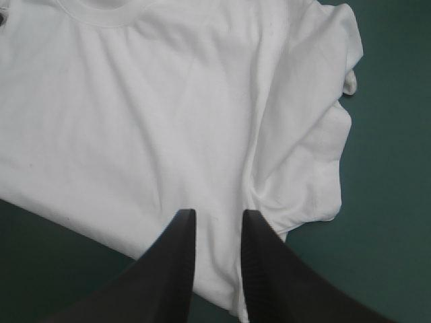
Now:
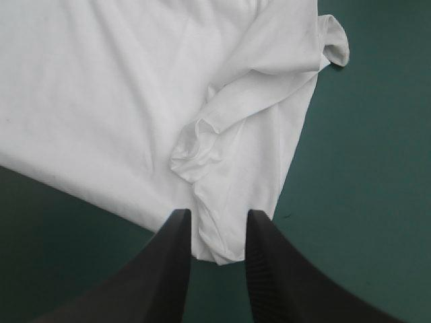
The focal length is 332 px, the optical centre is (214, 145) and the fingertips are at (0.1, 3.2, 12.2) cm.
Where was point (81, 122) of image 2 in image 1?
[95, 165]
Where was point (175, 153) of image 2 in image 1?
[181, 190]
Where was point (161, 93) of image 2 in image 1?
[169, 132]
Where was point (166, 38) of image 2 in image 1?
[173, 79]
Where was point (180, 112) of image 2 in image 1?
[188, 148]
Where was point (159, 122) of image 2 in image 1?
[167, 159]
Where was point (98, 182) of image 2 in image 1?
[108, 223]
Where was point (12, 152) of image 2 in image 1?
[32, 195]
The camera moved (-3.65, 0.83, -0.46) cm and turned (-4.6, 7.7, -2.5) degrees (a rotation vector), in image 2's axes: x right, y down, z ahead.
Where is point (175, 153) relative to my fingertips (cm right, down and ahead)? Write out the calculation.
Match in image 1: (181, 190)
Lens distortion: small
Corrected for the turn = (181, 190) rotated by (4.6, -7.7, 2.5) degrees = (134, 161)
Shift in x = 134 - 175 = -41 px
Pixels from centre = 134 - 214 = -80 px
Depth = (focal length * move right - pixels from centre * move ahead) / shift = (332 * (-3.65) - (-80) * (-0.46)) / (-41) = (-1211.8 - 36.8) / (-41) = -1248.6 / (-41) = 30.5 cm
Right of the camera = (x - centre x) * depth / focal length = (175 - 214) * 30.5 / 332 = -3.6 cm
Down from the camera = (y - centre y) * depth / focal length = (153 - 145) * 30.5 / 332 = 0.7 cm
From the fingertips = (right, down, depth) - fingertips = (-3.6, 0.7, 30.5) - (0.1, 3.2, 12.2) = (-3.7, -2.5, 18.3) cm
If I closed now, would that point be between the fingertips? no
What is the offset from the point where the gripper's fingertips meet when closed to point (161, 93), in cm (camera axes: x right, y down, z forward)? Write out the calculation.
Match in image 1: (169, 132)
Lens distortion: small
Corrected for the turn = (169, 132) rotated by (4.6, -7.7, 2.5) degrees = (123, 101)
Shift in x = 123 - 161 = -38 px
Pixels from centre = 123 - 214 = -91 px
Depth = (focal length * move right - pixels from centre * move ahead) / shift = (332 * (-3.65) - (-91) * (-0.46)) / (-38) = (-1211.8 - 41.86) / (-38) = -1253.66 / (-38) = 33.0 cm
Right of the camera = (x - centre x) * depth / focal length = (161 - 214) * 33.0 / 332 = -5.3 cm
Down from the camera = (y - centre y) * depth / focal length = (93 - 145) * 33.0 / 332 = -5.2 cm
From the fingertips = (right, down, depth) - fingertips = (-5.3, -5.2, 33.0) - (0.1, 3.2, 12.2) = (-5.4, -8.4, 20.8) cm
If I closed now, would that point be between the fingertips? no
